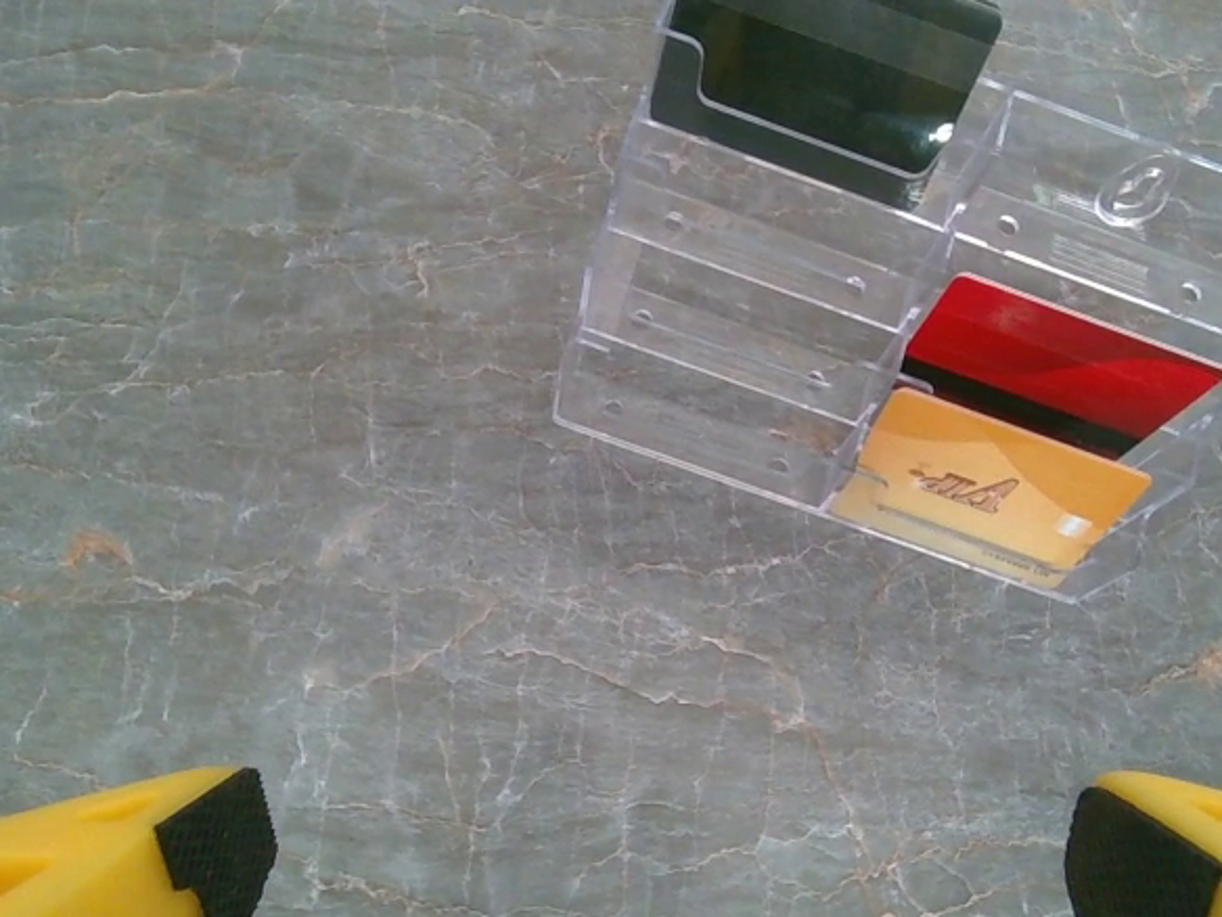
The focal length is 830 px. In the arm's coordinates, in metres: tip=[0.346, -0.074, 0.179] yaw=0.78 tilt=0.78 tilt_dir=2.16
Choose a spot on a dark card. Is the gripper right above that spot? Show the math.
Dark card: pixel (829, 74)
Where the gripper would land: (577, 787)
Gap right in the image ~ 0.059 m
Gap up in the image ~ 0.188 m
Image right, in the arm's axes = (cos(yaw), sin(yaw)) = (cos(0.78), sin(0.78)) = (0.711, 0.703)
Image up, in the arm's axes = (-sin(yaw), cos(yaw)) = (-0.703, 0.711)
Move = gap right * image right + gap up * image up = 0.059 * (0.711, 0.703) + 0.188 * (-0.703, 0.711) = (-0.090, 0.175) m
New position = tip + move = (0.346, -0.074) + (-0.090, 0.175) = (0.256, 0.101) m
Length of the move = sqrt((-0.090)**2 + 0.175**2) = 0.197 m
Lined up (within 0.02 m)? 0.197 >= 0.02, so no
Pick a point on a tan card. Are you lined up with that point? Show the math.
Tan card: pixel (997, 488)
Where the gripper would land: (577, 787)
Gap right in the image ~ 0.132 m
Gap up in the image ~ 0.091 m
Image right, in the arm's axes = (cos(yaw), sin(yaw)) = (cos(0.78), sin(0.78)) = (0.711, 0.703)
Image up, in the arm's axes = (-sin(yaw), cos(yaw)) = (-0.703, 0.711)
Move = gap right * image right + gap up * image up = 0.132 * (0.711, 0.703) + 0.091 * (-0.703, 0.711) = (0.030, 0.157) m
New position = tip + move = (0.346, -0.074) + (0.030, 0.157) = (0.376, 0.083) m
Length of the move = sqrt(0.030**2 + 0.157**2) = 0.160 m
Lined up (within 0.02 m)? 0.160 >= 0.02, so no
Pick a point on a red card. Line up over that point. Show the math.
Red card: pixel (1068, 367)
Where the gripper would land: (577, 787)
Gap right in the image ~ 0.143 m
Gap up in the image ~ 0.120 m
Image right, in the arm's axes = (cos(yaw), sin(yaw)) = (cos(0.78), sin(0.78)) = (0.711, 0.703)
Image up, in the arm's axes = (-sin(yaw), cos(yaw)) = (-0.703, 0.711)
Move = gap right * image right + gap up * image up = 0.143 * (0.711, 0.703) + 0.120 * (-0.703, 0.711) = (0.017, 0.186) m
New position = tip + move = (0.346, -0.074) + (0.017, 0.186) = (0.363, 0.112) m
Length of the move = sqrt(0.017**2 + 0.186**2) = 0.187 m
Lined up already (within 0.02 m)? 0.187 >= 0.02, so no
